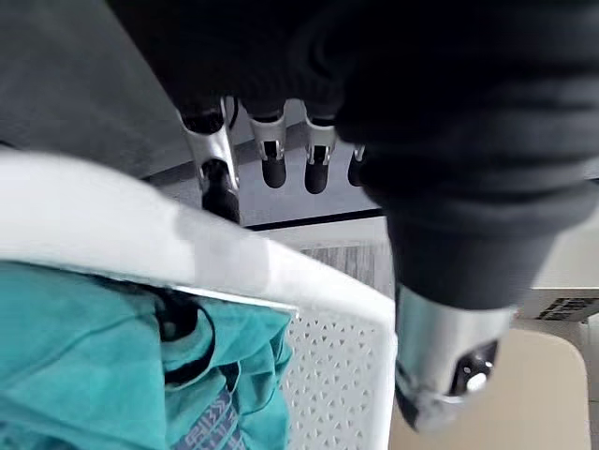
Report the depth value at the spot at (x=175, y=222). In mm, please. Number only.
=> 83
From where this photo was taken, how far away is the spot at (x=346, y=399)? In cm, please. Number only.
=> 23.5
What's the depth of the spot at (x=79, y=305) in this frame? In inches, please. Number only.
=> 3.8
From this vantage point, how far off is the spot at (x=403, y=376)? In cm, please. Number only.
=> 7.8
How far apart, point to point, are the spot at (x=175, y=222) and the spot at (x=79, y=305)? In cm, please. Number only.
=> 4.9
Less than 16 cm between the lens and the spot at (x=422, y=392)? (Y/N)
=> Y.
